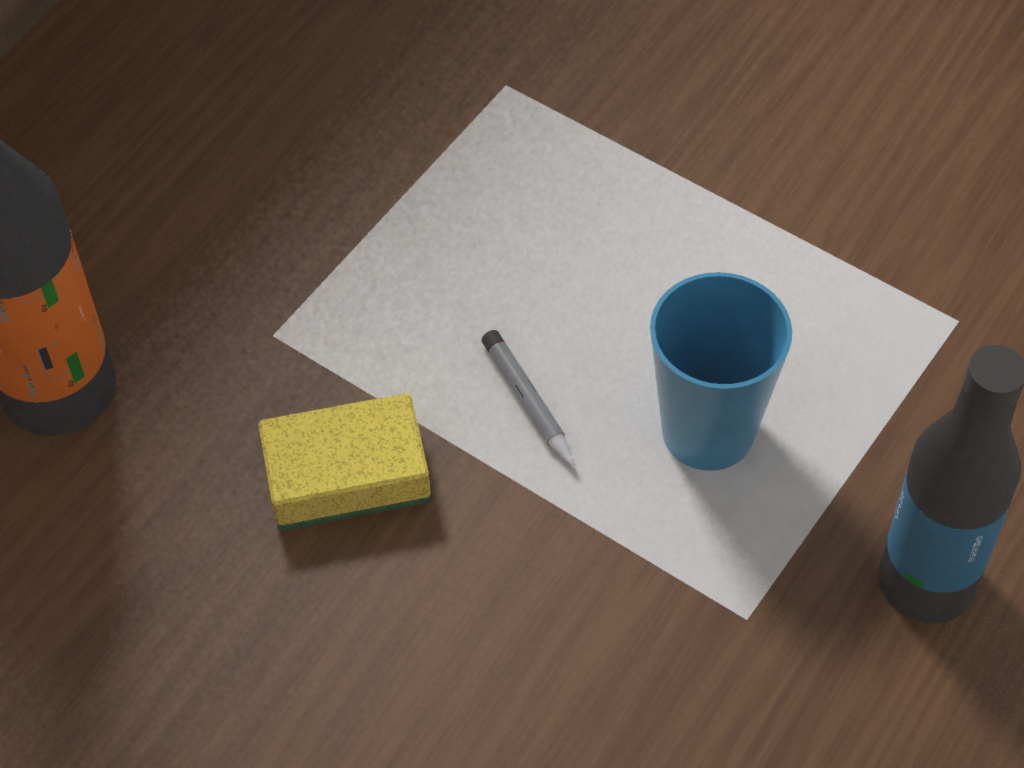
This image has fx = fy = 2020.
**At what distance from the camera does the sponge located at (344, 461) appear in m? Digits only.**
1.25

**Depth comparison between the bottle located at (956, 494) and the marker located at (527, 394): which is farther?**
marker

**If you measured straight from the cup located at (716, 349) to the bottle located at (956, 494) with a ruler, what would you get in m? Digits only.**
0.22

**Give an estimate of the distance between the marker located at (527, 394) and the sponge located at (344, 461). Answer in m. Digits only.**
0.13

**What depth does the camera see the cup located at (716, 349) at in m? Digits only.**
1.27

**Pixel (969, 181) — depth in m? Digits only.**
1.41

**Find the distance between pixel (934, 559) and the camera. Answer in m. Digits only.**
1.15

**Please report the distance between the lens and pixel (1001, 489). Answer in m. Digits only.**
1.10

